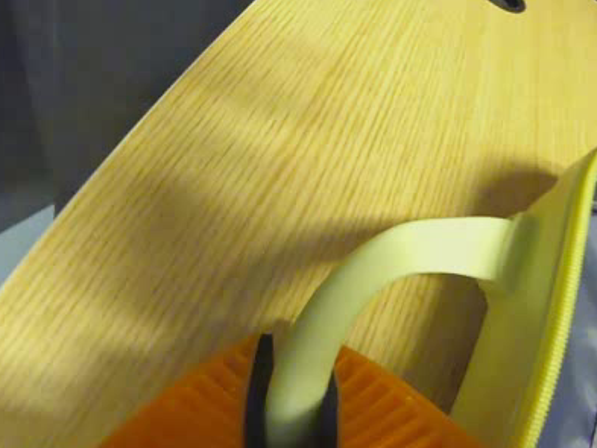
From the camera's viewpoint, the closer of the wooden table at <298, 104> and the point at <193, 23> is the wooden table at <298, 104>.
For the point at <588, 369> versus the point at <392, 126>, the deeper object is the point at <392, 126>.
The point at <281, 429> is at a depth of 11.4 centimetres.
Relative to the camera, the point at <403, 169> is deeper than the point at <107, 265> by 6.6 centimetres.
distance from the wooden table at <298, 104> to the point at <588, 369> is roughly 21.6 centimetres
